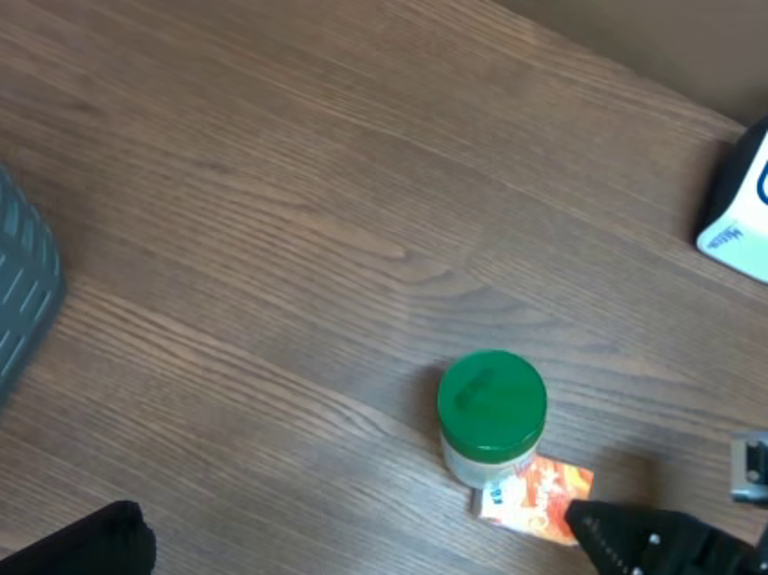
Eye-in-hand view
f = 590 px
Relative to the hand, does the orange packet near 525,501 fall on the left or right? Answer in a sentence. Measured against the claw, the orange packet near 525,501 lies right.
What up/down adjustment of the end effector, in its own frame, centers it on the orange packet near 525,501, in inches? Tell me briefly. It's 8.4 in down.
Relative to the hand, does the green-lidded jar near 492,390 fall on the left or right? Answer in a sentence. Measured against the claw, the green-lidded jar near 492,390 lies right.
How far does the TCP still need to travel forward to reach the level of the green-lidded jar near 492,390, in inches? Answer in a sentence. To be level with the green-lidded jar near 492,390, the gripper must still advance 9.1 in.
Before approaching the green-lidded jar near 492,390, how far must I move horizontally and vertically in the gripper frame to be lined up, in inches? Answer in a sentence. The gripper should go 1.4 in to the right and 4.6 in down.
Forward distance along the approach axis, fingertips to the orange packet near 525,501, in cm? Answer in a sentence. The fingertips would come level with the orange packet near 525,501 after a forward move of 23.9 cm.
